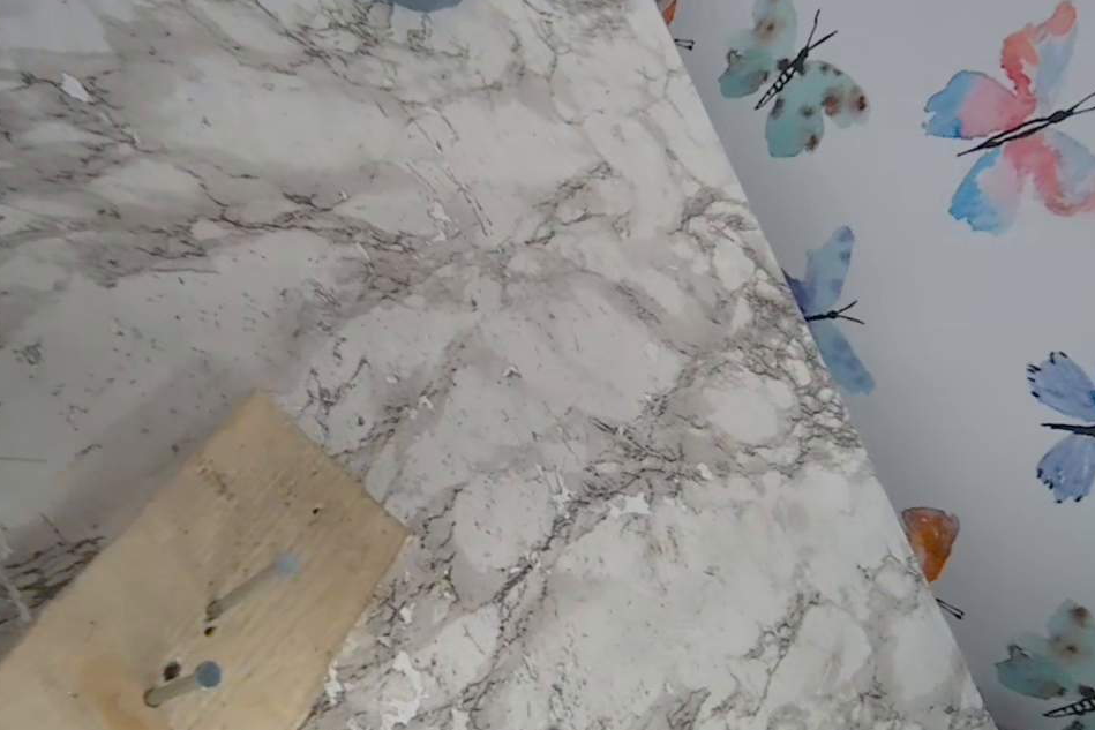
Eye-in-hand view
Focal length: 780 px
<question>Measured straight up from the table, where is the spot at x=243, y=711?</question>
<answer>4.0 centimetres</answer>
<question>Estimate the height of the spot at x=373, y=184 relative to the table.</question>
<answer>0.0 centimetres</answer>
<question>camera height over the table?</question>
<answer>29.6 centimetres</answer>
